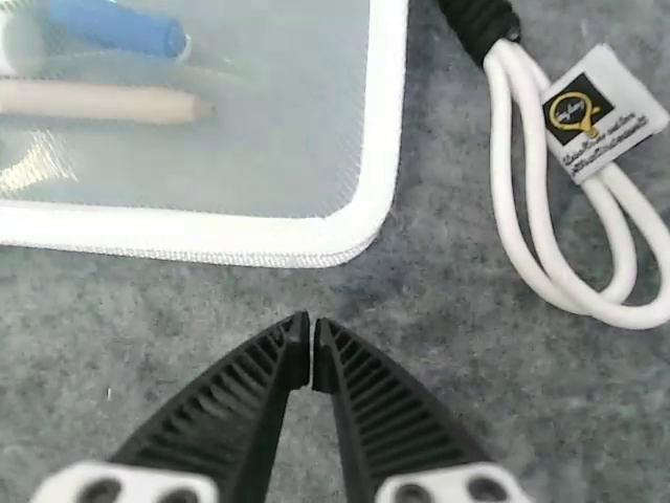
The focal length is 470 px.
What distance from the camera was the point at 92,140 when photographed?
160 millimetres

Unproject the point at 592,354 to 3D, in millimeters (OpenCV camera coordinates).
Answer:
(72, 30, 138)

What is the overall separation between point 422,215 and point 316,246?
0.04 metres

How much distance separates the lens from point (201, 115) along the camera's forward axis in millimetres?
159

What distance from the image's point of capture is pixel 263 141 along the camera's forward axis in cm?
15.6

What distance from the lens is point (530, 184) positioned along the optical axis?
142 millimetres

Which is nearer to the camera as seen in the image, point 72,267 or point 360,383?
point 360,383

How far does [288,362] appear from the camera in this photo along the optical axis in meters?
0.12

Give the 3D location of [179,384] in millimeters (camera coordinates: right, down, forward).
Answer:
(-51, 40, 144)

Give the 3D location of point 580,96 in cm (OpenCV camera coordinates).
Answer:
(6.7, -4.4, 13.6)

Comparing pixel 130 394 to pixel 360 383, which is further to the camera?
pixel 130 394

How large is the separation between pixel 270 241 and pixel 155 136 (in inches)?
2.66

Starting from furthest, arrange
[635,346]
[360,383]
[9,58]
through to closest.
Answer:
[9,58] → [635,346] → [360,383]

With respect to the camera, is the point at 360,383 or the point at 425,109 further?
the point at 425,109

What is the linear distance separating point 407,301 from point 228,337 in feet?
0.18

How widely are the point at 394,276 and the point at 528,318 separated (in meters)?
0.04

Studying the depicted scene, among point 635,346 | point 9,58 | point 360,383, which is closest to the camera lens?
point 360,383

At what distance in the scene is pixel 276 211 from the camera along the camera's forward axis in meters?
0.15

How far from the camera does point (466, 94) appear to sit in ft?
0.51

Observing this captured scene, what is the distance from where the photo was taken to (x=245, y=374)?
0.335ft

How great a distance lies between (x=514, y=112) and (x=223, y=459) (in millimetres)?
130

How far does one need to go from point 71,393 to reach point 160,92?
100mm

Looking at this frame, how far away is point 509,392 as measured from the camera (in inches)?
5.40
